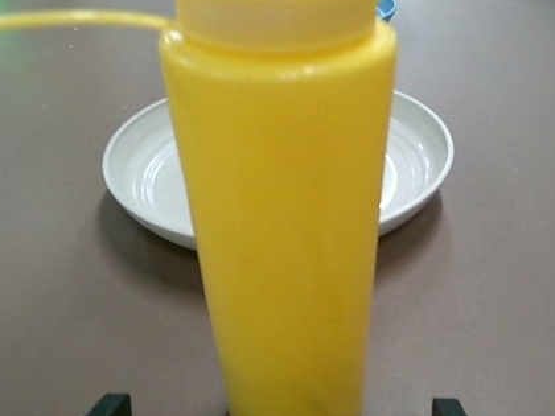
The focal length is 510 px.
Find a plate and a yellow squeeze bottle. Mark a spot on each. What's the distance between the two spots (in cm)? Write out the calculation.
Plate: pixel (142, 171), depth ~ 29.4 cm
Yellow squeeze bottle: pixel (278, 52), depth ~ 8.4 cm
Gap in the image plane ~ 9.6 cm
Depth gap = 29.4 - 8.4 = 21.0 cm
Distance = sqrt(gap in the image plane**2 + depth gap**2) = sqrt(9.6**2 + 21.0**2) = 23.1 cm
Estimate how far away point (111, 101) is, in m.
0.409
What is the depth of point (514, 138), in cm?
35.4
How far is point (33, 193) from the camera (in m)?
0.302
